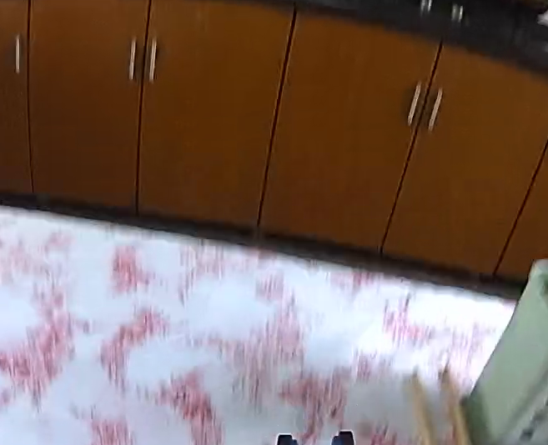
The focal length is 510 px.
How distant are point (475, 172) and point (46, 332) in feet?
4.220

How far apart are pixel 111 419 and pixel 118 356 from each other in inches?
1.82

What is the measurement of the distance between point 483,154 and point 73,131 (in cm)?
115.0

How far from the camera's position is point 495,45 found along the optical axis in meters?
1.177

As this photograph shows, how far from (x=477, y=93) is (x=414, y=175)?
289mm

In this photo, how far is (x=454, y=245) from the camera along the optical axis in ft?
4.828

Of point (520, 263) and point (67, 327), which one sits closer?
point (67, 327)

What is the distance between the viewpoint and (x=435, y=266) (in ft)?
5.058

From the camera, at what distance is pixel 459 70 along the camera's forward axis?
1.224m

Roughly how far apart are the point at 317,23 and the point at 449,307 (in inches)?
40.27

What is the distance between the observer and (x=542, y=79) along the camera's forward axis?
1195mm

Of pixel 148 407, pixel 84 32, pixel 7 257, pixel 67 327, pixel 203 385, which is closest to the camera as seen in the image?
pixel 148 407

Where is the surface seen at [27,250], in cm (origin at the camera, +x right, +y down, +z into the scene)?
(-18.3, 1.4, 35.3)

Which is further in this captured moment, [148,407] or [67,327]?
[67,327]

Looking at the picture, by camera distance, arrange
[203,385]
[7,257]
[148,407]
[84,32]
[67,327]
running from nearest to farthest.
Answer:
[148,407] < [203,385] < [67,327] < [7,257] < [84,32]

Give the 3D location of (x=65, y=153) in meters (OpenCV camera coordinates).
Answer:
(-0.623, -0.225, 1.457)

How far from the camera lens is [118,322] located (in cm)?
30.3

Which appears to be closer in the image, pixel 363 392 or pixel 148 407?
pixel 148 407

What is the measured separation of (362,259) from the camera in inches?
60.85

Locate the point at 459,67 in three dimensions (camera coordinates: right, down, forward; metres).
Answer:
(0.458, -0.413, 1.220)

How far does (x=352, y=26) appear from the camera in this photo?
120.9 centimetres

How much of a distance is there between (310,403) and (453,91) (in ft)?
3.825

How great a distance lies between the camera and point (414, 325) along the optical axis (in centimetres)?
33.8
